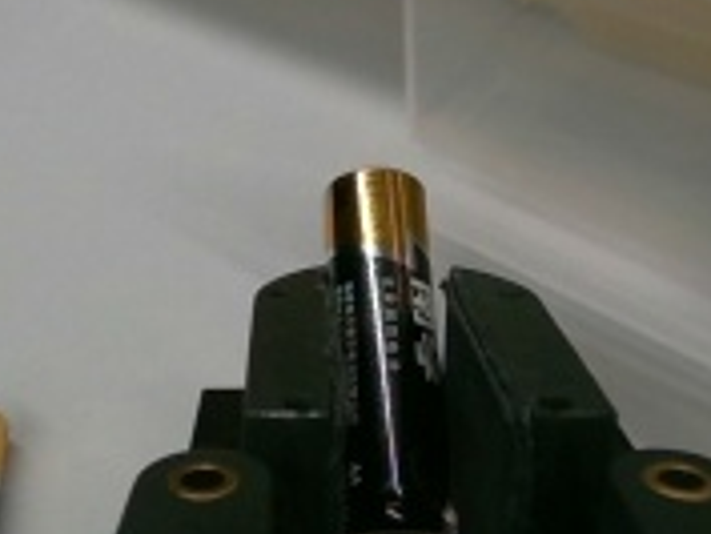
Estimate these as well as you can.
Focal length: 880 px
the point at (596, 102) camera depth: 23.2 cm.
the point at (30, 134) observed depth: 24.0 cm.
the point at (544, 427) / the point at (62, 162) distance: 18.9 cm.
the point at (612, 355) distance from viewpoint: 18.4 cm.
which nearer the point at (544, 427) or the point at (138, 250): The point at (544, 427).
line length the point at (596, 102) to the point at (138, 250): 12.4 cm.
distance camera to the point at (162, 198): 22.1 cm.
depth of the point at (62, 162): 23.2 cm.
